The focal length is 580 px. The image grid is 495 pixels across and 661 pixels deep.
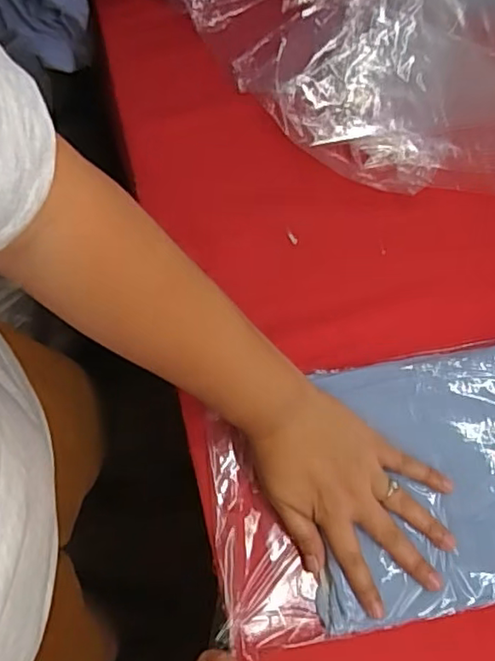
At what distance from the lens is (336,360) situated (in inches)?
20.25

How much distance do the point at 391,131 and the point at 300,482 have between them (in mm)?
339

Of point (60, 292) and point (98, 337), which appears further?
point (98, 337)

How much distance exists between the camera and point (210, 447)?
49.8 centimetres

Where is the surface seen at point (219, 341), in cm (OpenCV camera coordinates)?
(-1.6, 0.8, 37.3)

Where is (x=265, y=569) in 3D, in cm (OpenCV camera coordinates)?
(1.6, 19.3, 46.4)

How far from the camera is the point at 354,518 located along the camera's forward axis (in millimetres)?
447

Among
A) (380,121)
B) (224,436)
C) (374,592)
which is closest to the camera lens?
(374,592)

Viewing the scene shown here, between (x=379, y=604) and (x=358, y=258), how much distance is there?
29.8 cm

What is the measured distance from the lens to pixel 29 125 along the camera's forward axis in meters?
0.269

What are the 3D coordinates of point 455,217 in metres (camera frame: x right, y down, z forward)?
(0.198, -0.107, 0.538)

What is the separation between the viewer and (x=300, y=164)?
560 millimetres

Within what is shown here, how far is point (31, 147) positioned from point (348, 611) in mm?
391

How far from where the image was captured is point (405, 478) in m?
0.461

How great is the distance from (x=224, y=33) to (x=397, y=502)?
0.482 metres

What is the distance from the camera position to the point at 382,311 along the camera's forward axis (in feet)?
1.718

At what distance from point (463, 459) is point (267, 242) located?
262 mm

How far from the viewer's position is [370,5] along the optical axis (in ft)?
1.882

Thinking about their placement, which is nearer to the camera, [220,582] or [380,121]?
[220,582]

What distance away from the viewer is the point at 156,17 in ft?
2.067

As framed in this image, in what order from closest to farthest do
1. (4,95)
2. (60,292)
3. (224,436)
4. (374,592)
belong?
(4,95) → (60,292) → (374,592) → (224,436)

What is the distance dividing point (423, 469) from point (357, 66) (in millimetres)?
381

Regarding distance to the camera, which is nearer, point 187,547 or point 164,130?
point 164,130
